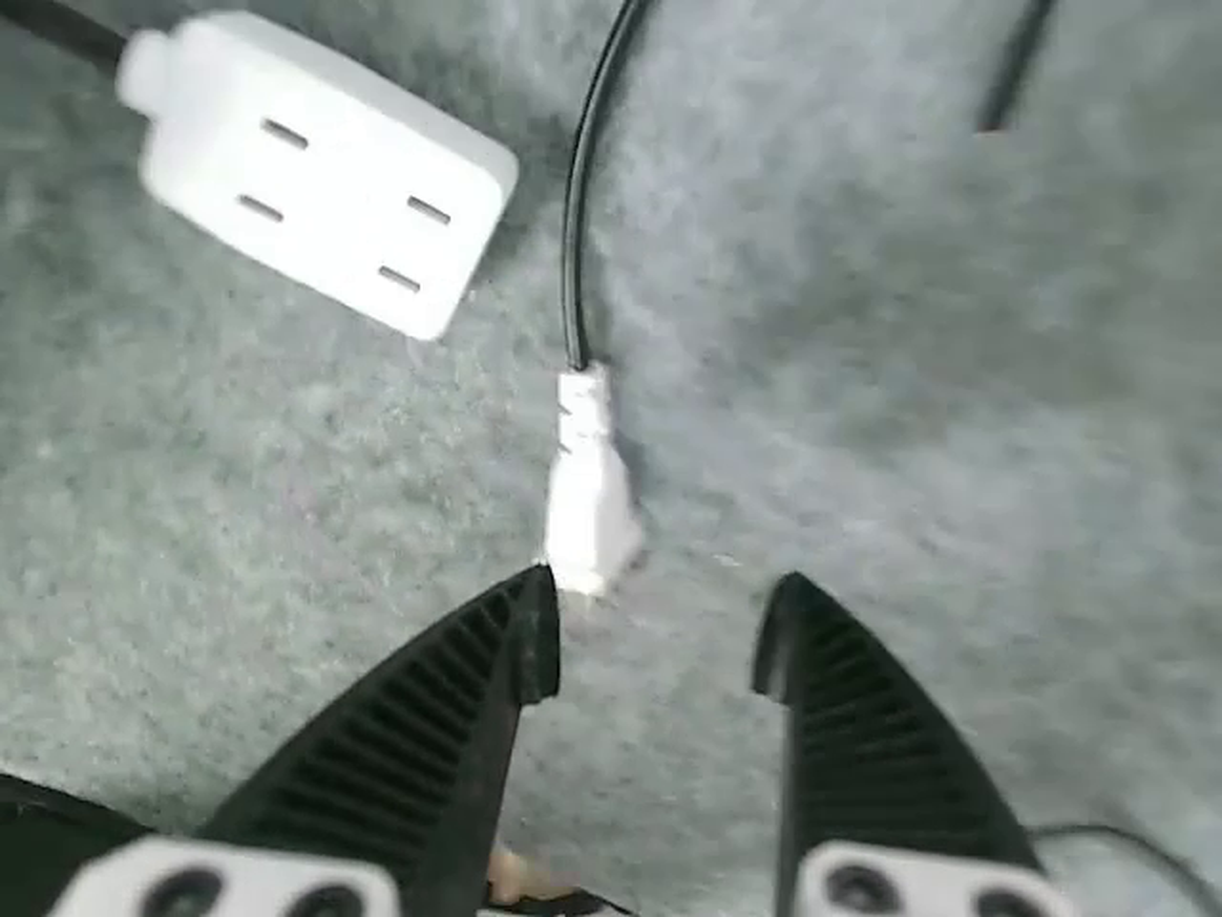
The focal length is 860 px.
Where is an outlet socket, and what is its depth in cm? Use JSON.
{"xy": [317, 169], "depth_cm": 11.6}
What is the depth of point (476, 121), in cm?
13.2
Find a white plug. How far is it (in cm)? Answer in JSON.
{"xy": [589, 488], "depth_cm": 15.8}
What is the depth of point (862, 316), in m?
0.145
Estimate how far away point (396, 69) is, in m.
0.129
